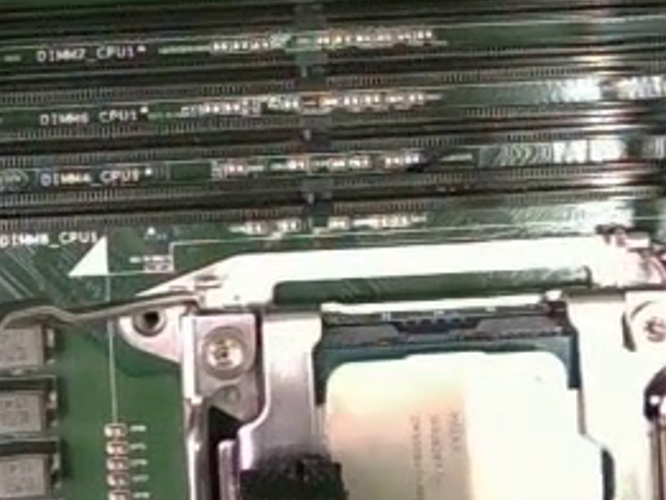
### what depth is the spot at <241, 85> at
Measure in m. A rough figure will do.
Around 0.16 m.

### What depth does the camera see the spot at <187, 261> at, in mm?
Around 167 mm.

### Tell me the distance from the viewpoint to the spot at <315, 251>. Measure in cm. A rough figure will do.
Around 17 cm.

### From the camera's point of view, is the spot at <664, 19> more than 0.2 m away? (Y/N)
N.

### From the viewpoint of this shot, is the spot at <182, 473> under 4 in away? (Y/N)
N.

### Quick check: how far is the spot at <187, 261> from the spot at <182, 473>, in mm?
Around 35 mm.

